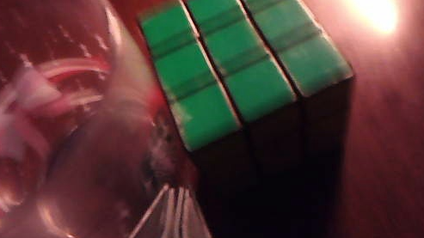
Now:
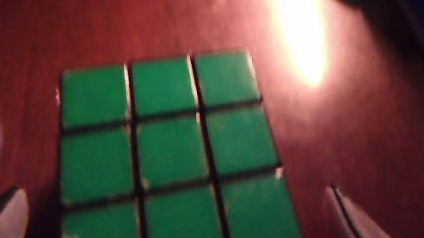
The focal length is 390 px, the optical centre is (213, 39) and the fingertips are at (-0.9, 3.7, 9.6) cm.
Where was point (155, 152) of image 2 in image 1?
[223, 50]
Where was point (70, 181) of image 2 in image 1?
[169, 84]
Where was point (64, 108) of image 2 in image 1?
[148, 43]
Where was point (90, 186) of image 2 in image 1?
[184, 83]
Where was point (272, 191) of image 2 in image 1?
[319, 47]
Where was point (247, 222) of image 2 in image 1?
[306, 71]
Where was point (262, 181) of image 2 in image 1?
[310, 43]
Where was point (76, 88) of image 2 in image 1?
[153, 29]
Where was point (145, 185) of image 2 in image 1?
[223, 71]
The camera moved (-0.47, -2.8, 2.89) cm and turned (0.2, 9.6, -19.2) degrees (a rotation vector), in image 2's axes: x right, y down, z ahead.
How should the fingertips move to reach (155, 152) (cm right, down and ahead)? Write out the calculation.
In image 1: (223, 50)
Lens distortion: small
Without the rotation = (223, 50) rotated by (-0.2, -9.6, 19.2) degrees = (154, 43)
Shift in y = 43 - 152 = -109 px
Pixels from centre = 43 - 39 = 4 px
Depth = (focal length * move down - pixels from centre * move ahead) / shift = (390 * (-2.8) - 4 * 2.89) / (-109) = (-1092 - 11.56) / (-109) = -1103.56 / (-109) = 10.1 cm
Right of the camera = (x - centre x) * depth / focal length = (155 - 213) * 10.1 / 390 = -1.5 cm
Down from the camera = (y - centre y) * depth / focal length = (152 - 39) * 10.1 / 390 = 2.9 cm
From the fingertips = (right, down, depth) - fingertips = (-1.5, 2.9, 10.1) - (-0.9, 3.7, 9.6) = (-0.6, -0.8, 0.5) cm
Would closing now pinch that exact spot? maybe
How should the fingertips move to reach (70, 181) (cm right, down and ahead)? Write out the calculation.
In image 1: (169, 84)
Lens distortion: small
Without the rotation = (169, 84) rotated by (-0.2, -9.6, 19.2) degrees = (89, 58)
Shift in y = 58 - 181 = -123 px
Pixels from centre = 58 - 39 = 19 px
Depth = (focal length * move down - pixels from centre * move ahead) / shift = (390 * (-2.8) - 19 * 2.89) / (-123) = (-1092 - 54.91) / (-123) = -1146.91 / (-123) = 9.3 cm
Right of the camera = (x - centre x) * depth / focal length = (70 - 213) * 9.3 / 390 = -3.4 cm
Down from the camera = (y - centre y) * depth / focal length = (181 - 39) * 9.3 / 390 = 3.4 cm
From the fingertips = (right, down, depth) - fingertips = (-3.4, 3.4, 9.3) - (-0.9, 3.7, 9.6) = (-2.5, -0.3, -0.3) cm
Would closing now pinch that exact spot? maybe
